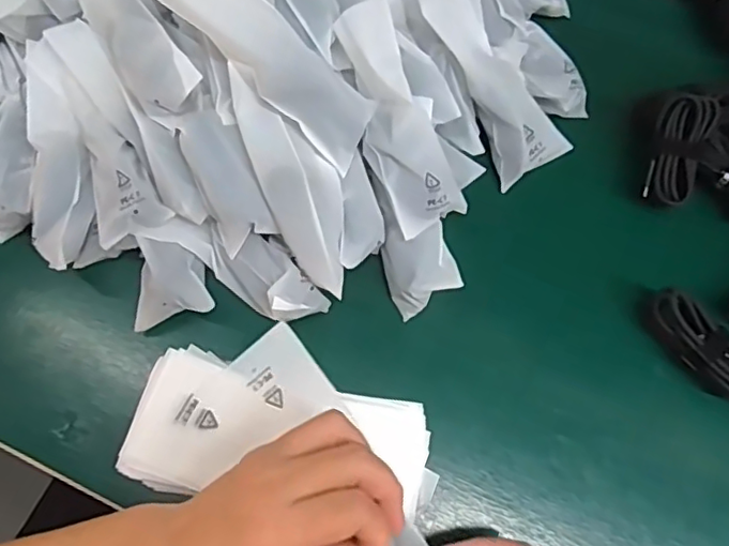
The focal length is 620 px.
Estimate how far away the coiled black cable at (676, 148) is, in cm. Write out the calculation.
Endpoints: (692, 91), (665, 206)
Real size ≈ 8.0 cm
Size in pixels = √((692 - 665)² + (206 - 91)²) = 118 px
Distance from the camera = focal length · real size / size in pixels = 620 · 8.0 / 118 = 42.0 cm
